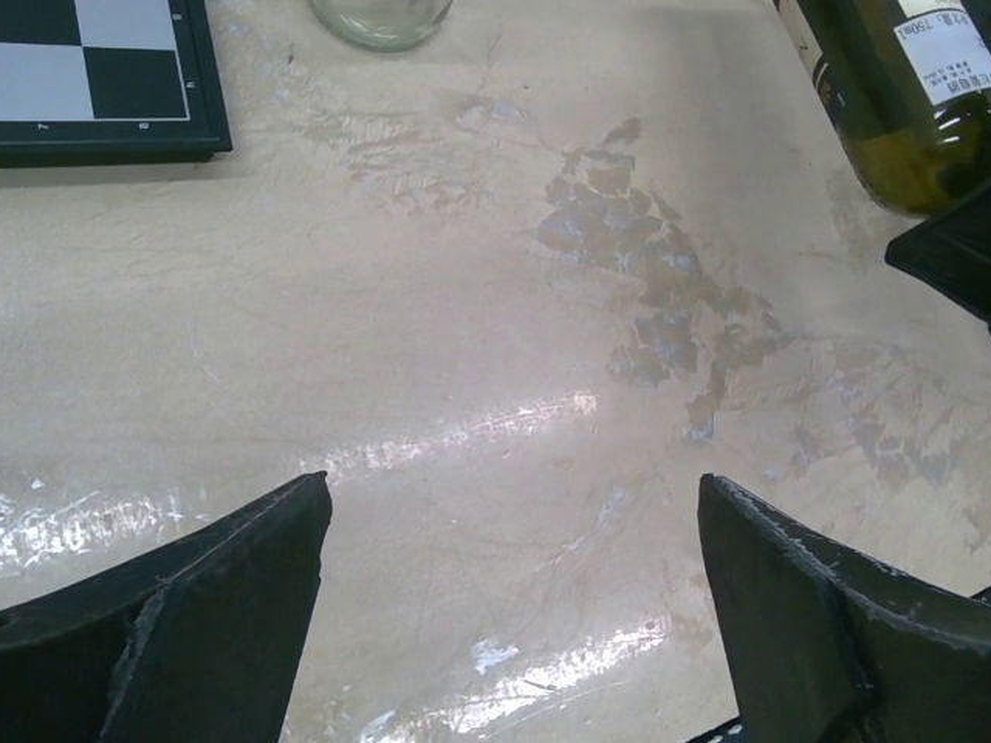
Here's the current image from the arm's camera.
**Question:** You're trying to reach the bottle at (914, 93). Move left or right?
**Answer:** right

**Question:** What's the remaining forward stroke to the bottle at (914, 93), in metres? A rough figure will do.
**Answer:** 0.23

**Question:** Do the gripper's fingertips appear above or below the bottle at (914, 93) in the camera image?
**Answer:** below

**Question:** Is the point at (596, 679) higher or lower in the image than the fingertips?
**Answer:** lower

